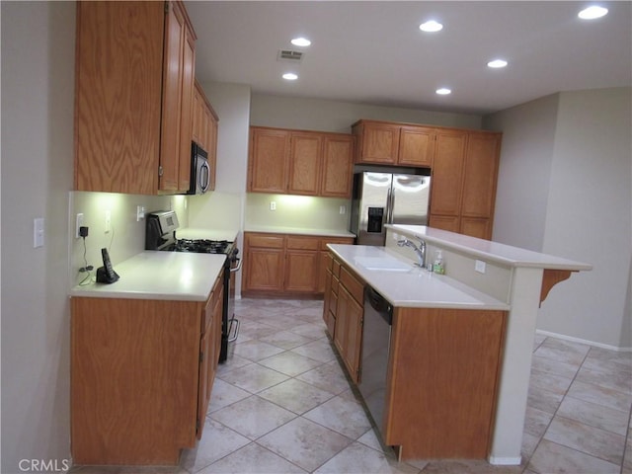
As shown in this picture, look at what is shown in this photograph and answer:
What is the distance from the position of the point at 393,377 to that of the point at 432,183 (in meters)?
3.94

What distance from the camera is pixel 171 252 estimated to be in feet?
11.0

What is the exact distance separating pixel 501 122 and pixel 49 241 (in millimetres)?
5562

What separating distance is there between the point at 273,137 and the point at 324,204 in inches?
46.4

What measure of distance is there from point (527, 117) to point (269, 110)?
3.22 meters

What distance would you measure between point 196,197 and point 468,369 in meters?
4.04

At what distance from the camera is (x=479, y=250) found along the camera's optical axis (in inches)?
98.8

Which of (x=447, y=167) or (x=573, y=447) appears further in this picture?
(x=447, y=167)

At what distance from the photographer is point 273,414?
2.68 meters

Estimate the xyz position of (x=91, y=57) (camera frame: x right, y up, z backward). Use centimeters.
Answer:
(-101, 81, -192)

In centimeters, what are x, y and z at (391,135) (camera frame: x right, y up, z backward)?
(97, 130, -548)

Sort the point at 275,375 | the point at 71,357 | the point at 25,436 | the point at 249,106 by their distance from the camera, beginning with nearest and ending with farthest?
the point at 25,436 < the point at 71,357 < the point at 275,375 < the point at 249,106

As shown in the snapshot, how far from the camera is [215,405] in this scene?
274 centimetres

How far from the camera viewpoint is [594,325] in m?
4.48

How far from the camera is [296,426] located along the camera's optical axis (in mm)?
2562

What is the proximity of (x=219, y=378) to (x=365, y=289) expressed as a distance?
4.26 ft

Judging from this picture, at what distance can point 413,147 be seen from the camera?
5562mm

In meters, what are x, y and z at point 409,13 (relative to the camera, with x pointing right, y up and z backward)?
(0.64, 1.53, -2.92)

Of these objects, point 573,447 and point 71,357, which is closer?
point 71,357

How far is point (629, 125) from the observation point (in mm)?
4262

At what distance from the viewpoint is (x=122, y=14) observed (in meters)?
1.93

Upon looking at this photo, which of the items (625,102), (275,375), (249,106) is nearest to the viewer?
(275,375)

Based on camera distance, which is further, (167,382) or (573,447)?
(573,447)
